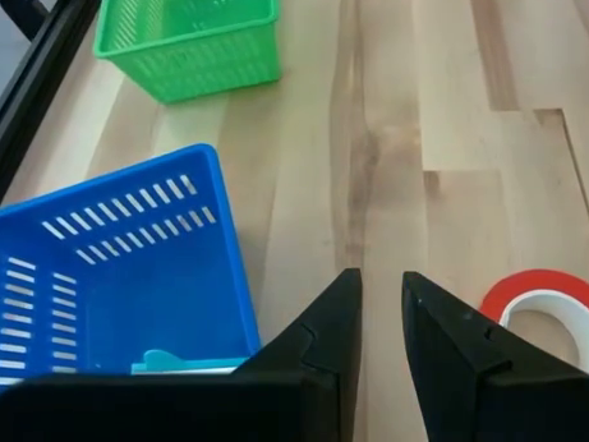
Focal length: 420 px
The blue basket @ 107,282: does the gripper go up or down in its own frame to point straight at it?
Down

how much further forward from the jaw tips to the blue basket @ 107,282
4.1 inches

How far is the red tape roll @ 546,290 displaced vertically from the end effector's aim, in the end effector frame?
Down: 1.4 inches

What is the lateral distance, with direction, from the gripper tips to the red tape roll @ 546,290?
Right: 3.1 inches

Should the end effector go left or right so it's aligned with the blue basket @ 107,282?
Left

